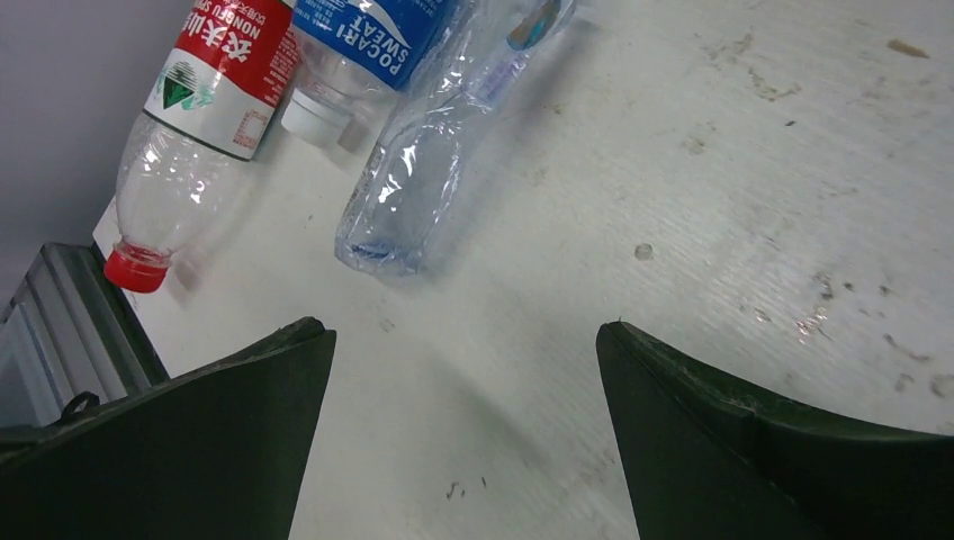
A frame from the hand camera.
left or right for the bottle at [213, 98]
The bottle at [213, 98]? left.
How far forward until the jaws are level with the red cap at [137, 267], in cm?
Looks like 10.8 centimeters.
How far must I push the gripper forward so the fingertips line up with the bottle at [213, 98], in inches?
6.3 inches or so.
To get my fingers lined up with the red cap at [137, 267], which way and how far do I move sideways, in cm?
Approximately 20.0 centimeters left.
